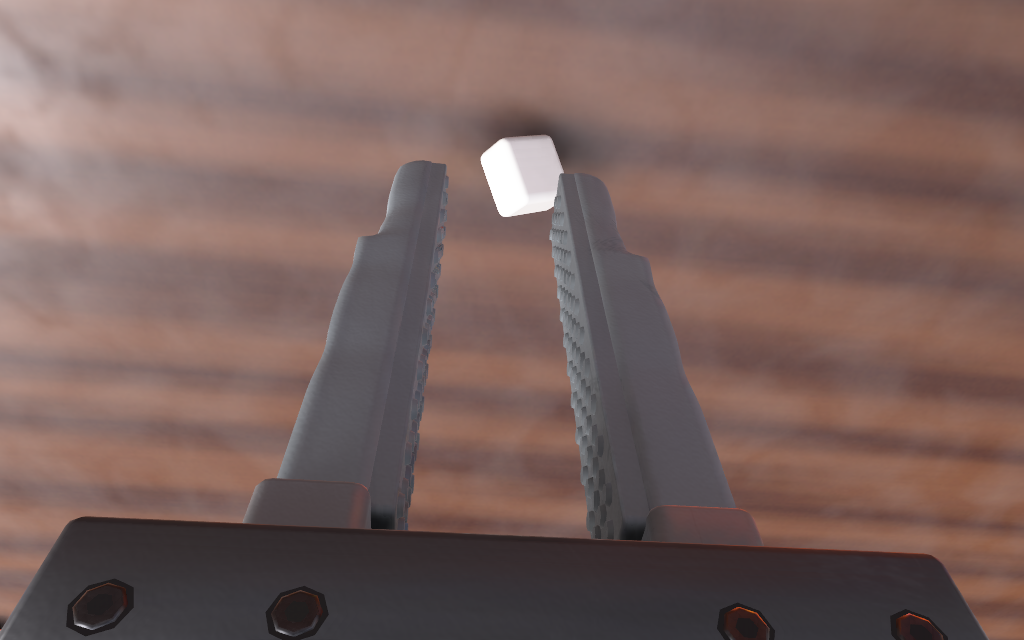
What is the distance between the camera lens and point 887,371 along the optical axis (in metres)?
0.323

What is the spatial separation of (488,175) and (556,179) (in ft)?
0.076

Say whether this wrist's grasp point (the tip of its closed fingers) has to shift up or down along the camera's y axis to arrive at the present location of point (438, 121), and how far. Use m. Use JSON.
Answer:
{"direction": "up", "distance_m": 0.043}

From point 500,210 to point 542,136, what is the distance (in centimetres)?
3.0

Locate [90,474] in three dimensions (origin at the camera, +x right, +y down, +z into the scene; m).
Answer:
(-0.213, 0.078, 0.352)

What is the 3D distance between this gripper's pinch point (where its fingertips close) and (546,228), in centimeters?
11.3

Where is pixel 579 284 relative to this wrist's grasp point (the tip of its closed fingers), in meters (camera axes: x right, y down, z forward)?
(0.015, 0.022, -0.043)

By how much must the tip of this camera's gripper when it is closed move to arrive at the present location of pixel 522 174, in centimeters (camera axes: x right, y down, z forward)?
(0.6, -2.0, 6.4)

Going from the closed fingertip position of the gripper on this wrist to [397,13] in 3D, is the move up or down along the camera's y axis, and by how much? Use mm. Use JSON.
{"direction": "up", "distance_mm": 73}

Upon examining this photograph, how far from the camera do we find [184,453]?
1.131 feet

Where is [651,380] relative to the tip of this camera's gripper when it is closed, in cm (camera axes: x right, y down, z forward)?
(2.3, 3.7, -6.5)

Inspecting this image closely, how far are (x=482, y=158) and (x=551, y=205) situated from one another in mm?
29

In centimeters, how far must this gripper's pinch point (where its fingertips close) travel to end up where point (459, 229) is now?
11.2

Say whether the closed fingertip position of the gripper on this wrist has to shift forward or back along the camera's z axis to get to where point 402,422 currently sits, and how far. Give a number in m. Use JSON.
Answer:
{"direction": "back", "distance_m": 0.076}

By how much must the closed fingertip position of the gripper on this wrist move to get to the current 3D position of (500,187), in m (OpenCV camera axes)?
(-0.001, -0.016, 0.069)

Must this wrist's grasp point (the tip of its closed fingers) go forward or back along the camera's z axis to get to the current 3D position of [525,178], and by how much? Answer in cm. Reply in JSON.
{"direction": "forward", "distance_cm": 6.5}

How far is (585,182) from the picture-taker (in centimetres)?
15.6

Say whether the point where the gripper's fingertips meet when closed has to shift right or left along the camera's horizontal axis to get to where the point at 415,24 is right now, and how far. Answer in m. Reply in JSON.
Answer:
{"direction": "left", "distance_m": 0.029}

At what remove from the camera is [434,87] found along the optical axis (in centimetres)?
24.4

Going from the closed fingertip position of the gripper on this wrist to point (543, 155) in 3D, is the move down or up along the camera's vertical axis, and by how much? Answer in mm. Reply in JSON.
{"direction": "up", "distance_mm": 28}
